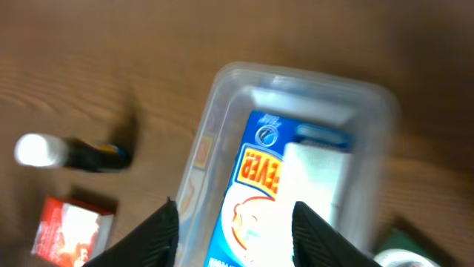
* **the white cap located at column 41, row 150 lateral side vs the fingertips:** left
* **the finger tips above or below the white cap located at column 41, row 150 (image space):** below
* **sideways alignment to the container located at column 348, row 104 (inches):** 3 to the right
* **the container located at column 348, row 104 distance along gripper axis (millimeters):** 99
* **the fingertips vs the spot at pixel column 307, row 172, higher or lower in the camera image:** lower
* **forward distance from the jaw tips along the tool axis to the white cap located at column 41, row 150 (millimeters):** 117
